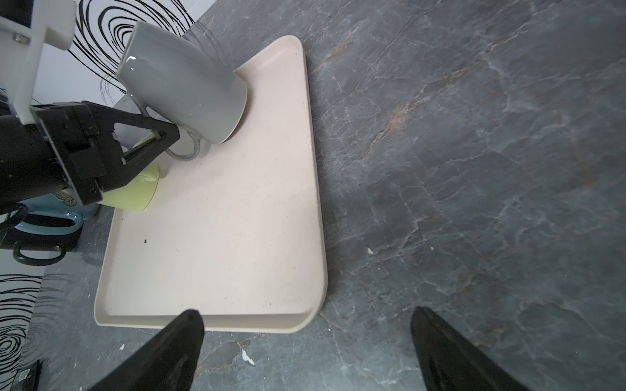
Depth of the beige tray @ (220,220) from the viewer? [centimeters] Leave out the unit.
23.9
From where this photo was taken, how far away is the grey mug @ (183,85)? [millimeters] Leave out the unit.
210
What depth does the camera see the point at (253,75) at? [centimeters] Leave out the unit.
27.2
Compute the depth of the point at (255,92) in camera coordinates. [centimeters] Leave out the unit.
26.2
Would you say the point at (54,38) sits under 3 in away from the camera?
nope
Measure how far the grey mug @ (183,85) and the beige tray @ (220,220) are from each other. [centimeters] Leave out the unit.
13.0
